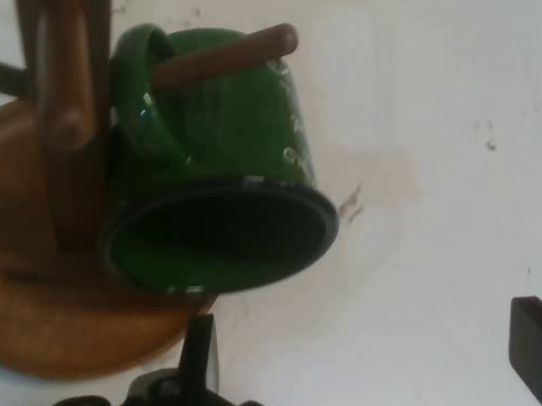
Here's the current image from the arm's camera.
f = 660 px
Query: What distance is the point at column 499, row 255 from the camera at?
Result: Relative to the camera, the point at column 499, row 255 sits at a depth of 393 mm.
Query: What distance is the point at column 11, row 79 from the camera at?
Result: Relative to the camera, the point at column 11, row 79 sits at a depth of 205 mm.
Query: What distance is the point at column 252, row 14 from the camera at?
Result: Relative to the camera, the point at column 252, row 14 sits at a depth of 419 mm.
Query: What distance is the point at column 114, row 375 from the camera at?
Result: Relative to the camera, the point at column 114, row 375 sits at a depth of 314 mm.
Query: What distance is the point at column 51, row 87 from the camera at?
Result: Relative to the camera, the point at column 51, row 87 sits at a depth of 115 mm.
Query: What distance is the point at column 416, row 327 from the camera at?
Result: Relative to the camera, the point at column 416, row 327 sits at a depth of 363 mm.
